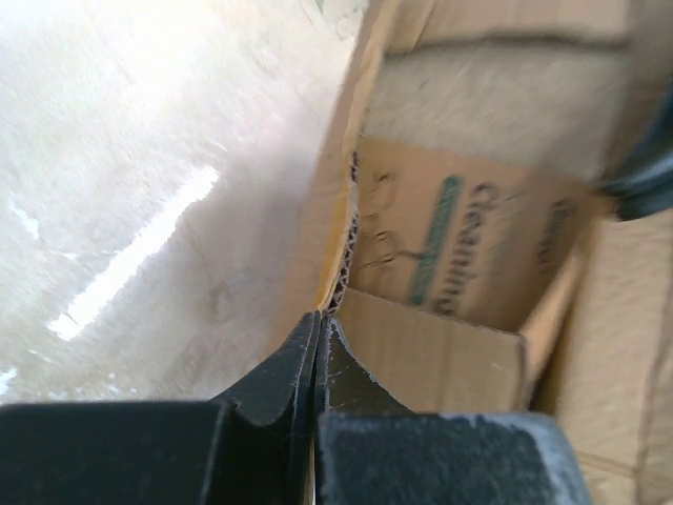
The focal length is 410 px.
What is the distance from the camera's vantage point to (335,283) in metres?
0.143

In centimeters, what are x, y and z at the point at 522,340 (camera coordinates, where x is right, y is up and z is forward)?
(6.4, -3.0, 14.5)

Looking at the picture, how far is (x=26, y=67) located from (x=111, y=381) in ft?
0.680

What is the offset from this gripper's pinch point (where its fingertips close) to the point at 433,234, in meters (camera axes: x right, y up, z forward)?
(0.044, 0.033, 0.014)

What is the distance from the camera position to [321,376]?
0.294ft

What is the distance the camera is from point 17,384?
227 millimetres

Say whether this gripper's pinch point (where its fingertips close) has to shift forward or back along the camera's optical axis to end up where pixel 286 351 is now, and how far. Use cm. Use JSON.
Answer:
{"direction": "back", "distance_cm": 4.4}

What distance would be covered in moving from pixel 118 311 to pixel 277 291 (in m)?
0.113

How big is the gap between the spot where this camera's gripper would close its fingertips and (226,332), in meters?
0.172

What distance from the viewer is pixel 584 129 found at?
14.6 centimetres

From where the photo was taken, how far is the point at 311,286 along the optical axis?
0.485ft

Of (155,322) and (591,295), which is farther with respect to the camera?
(155,322)

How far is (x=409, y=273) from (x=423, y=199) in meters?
0.030

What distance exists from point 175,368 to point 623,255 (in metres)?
0.260

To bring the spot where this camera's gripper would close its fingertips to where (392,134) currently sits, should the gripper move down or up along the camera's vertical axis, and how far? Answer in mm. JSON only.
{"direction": "up", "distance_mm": 74}

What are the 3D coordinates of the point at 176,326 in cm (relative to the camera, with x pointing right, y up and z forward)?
(-11.5, -4.9, 28.0)

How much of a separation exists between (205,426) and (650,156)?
5.11 inches

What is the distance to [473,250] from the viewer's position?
0.159 meters

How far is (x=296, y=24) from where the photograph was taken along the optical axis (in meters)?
0.394

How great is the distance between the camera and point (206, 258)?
0.988 ft

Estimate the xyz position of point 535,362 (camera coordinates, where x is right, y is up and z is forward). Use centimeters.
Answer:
(6.8, -3.8, 14.4)

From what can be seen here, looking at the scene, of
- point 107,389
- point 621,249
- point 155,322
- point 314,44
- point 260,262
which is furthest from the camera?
point 314,44

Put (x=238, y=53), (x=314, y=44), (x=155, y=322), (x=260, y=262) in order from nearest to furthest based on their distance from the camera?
(x=155, y=322)
(x=260, y=262)
(x=238, y=53)
(x=314, y=44)

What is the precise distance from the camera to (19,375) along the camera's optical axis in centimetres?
22.8

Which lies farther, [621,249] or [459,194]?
[459,194]

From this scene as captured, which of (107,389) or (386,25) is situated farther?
(107,389)

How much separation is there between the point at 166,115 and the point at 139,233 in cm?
9.4
